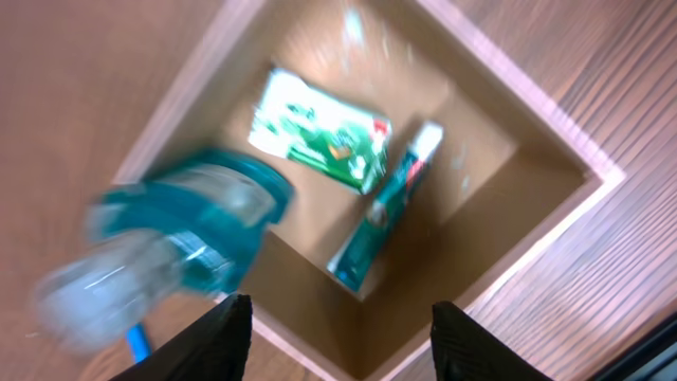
| lens-to-spot at column 398, row 194 distance (m) | 0.256 |
| depth at the spot at column 380, row 128 (m) | 0.238 |
| depth to the spot at column 102, row 257 (m) | 0.117 |
| viewer distance to the spot at column 336, row 351 (m) | 0.224 |
| the spot at column 334, row 269 depth (from camera) (m) | 0.294 |
| depth to the spot at column 116, row 125 (m) | 0.280 |
| point-to-point distance the spot at column 380, row 128–the spot at column 334, row 269 (m) | 0.128 |
| the spot at column 461, row 202 depth from viewpoint (m) | 0.273 |
